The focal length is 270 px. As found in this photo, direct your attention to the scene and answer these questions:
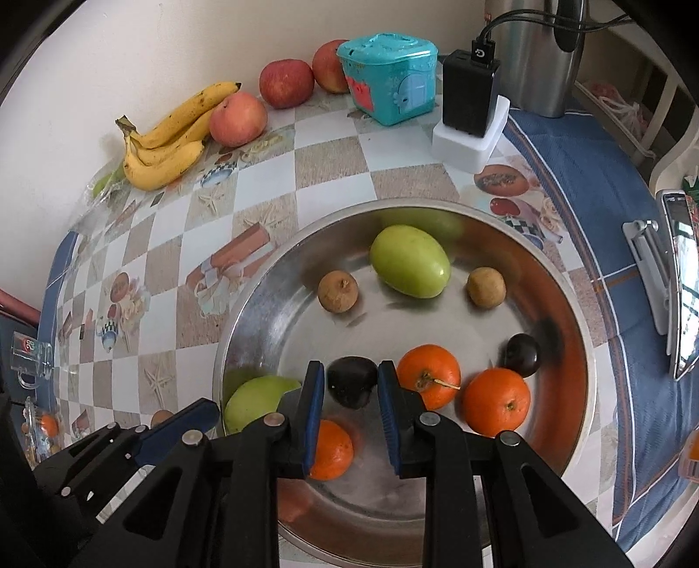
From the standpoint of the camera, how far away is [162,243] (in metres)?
0.24

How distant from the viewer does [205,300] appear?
208mm

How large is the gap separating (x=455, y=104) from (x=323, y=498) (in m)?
0.29

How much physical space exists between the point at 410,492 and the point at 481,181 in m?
0.24

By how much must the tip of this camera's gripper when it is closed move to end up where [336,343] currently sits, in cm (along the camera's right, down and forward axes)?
(-0.9, -0.8, 4.4)

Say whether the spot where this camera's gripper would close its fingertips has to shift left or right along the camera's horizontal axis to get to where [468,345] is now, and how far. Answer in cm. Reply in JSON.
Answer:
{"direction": "right", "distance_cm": 7.4}

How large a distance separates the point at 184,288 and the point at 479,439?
0.25 meters

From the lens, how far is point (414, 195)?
0.638ft

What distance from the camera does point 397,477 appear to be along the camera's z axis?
138 mm

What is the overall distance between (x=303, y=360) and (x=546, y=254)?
19.3 centimetres

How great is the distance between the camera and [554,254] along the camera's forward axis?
156 millimetres

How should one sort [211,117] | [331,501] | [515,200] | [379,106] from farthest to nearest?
[211,117], [379,106], [515,200], [331,501]

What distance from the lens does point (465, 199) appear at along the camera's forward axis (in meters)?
0.18

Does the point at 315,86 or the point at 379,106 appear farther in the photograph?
the point at 315,86

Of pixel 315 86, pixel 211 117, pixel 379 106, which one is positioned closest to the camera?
pixel 379 106

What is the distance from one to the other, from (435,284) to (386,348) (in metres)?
0.05

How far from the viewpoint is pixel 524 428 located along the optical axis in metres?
0.13

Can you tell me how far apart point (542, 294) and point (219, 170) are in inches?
13.06

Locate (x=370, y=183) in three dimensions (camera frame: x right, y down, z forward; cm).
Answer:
(1.8, -9.6, 20.6)

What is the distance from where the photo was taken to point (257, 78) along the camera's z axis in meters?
0.29

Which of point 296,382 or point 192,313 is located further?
point 192,313

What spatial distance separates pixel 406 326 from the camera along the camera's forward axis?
168 mm

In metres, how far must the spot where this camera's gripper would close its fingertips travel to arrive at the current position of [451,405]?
0.07

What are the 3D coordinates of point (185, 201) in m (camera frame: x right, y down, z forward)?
(-0.191, -0.115, 0.256)

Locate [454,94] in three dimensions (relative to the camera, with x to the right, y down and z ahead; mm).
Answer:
(77, -150, 141)

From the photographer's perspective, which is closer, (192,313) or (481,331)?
(481,331)

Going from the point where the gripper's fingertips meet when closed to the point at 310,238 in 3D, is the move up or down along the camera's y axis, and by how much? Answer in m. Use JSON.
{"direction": "up", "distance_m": 0.075}
